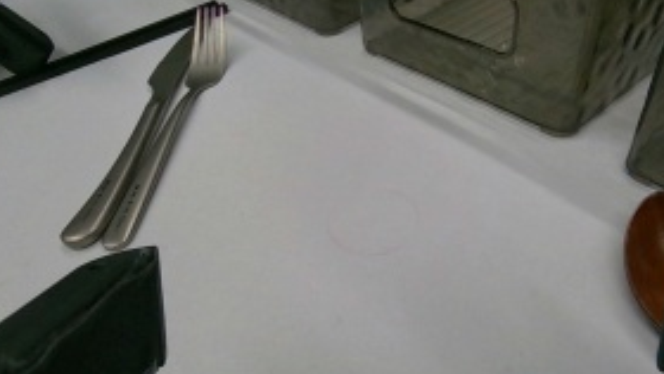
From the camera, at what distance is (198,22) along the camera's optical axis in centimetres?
38.2

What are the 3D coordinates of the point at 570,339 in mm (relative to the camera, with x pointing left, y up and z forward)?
(-80, -51, 165)

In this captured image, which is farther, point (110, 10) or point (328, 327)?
point (110, 10)

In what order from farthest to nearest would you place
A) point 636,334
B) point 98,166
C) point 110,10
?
point 110,10 > point 98,166 > point 636,334

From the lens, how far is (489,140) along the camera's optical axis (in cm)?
24.9

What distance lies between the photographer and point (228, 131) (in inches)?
11.35

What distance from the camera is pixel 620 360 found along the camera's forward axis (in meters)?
0.157

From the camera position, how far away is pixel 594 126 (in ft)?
0.805

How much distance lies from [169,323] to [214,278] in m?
0.025

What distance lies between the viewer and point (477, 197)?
22.2 cm

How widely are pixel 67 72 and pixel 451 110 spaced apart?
269 mm

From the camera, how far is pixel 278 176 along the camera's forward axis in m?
0.253

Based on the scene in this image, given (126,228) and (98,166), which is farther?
(98,166)

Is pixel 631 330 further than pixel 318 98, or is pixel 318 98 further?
pixel 318 98

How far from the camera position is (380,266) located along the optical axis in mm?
202

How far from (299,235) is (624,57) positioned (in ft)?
0.563

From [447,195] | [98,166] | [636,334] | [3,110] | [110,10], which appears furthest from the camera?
[110,10]

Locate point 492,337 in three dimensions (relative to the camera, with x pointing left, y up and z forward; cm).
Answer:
(-5.5, -5.1, 17.0)

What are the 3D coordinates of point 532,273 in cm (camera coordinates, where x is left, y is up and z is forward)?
(-7.5, -3.2, 18.8)

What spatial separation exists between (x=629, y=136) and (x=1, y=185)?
0.319 metres

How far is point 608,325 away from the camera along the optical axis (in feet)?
0.545

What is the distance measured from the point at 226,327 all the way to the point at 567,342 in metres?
0.121

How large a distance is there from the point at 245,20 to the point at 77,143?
0.159 meters
